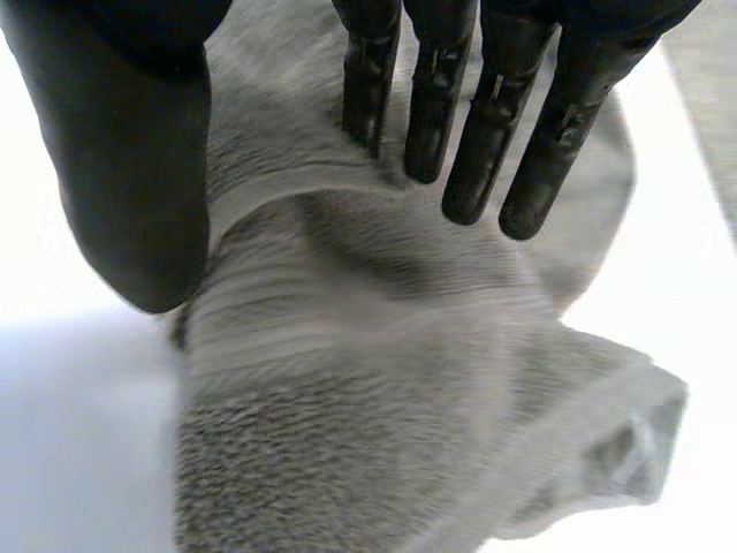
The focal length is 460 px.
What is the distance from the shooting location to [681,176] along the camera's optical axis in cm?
52.9

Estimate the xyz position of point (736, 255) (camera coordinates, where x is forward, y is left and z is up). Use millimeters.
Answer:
(544, -450, 21)

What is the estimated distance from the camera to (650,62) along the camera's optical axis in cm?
60.4

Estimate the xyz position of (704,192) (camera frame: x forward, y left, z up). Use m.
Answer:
(0.551, -0.417, 0.098)

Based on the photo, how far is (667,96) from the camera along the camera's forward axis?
0.59 metres

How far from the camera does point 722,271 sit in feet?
1.68

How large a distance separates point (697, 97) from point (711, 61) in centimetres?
4.7

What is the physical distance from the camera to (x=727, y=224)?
564 millimetres

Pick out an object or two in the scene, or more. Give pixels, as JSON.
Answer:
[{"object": "towel", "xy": [380, 381]}]

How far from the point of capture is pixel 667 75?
620 mm

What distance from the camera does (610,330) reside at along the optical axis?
15.93 inches

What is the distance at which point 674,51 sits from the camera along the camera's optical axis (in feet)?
2.11
